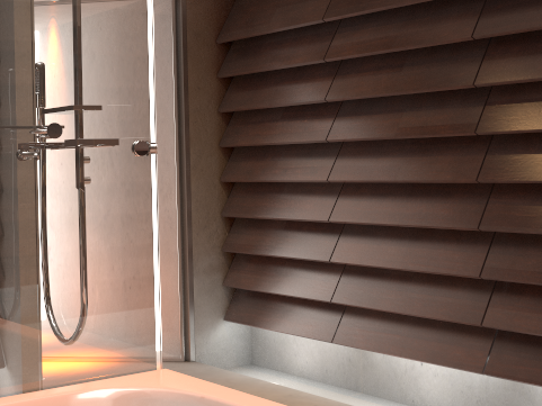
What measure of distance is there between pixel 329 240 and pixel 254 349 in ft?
3.67

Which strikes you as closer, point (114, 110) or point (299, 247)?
point (114, 110)

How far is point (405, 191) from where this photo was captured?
4351 millimetres

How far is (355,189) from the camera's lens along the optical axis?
15.2ft

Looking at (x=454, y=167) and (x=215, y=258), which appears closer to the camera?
(x=454, y=167)

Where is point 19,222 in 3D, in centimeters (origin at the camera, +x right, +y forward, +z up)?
(-63, 262, -5)

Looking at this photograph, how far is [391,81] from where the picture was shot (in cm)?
431

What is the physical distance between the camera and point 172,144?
5423 mm

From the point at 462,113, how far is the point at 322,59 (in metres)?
0.93

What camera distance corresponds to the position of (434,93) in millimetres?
4191

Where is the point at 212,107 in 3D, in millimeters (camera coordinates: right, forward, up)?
(-316, 5482, 523)

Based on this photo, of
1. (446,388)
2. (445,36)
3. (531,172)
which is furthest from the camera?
(446,388)

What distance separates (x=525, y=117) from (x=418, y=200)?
2.40 feet

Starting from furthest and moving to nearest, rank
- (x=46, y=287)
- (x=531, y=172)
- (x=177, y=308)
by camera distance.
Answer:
(x=177, y=308), (x=531, y=172), (x=46, y=287)

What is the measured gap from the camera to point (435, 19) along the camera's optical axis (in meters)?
4.10

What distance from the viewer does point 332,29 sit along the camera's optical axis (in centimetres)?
473

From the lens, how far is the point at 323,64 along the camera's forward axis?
4.84m

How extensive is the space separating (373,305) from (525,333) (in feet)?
2.93

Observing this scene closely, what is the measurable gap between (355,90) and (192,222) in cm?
137

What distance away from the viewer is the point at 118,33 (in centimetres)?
275

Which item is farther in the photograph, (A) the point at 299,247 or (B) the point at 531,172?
(A) the point at 299,247

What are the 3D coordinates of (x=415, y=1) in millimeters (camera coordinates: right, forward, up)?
(603, 4121, 847)

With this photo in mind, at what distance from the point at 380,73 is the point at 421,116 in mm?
346
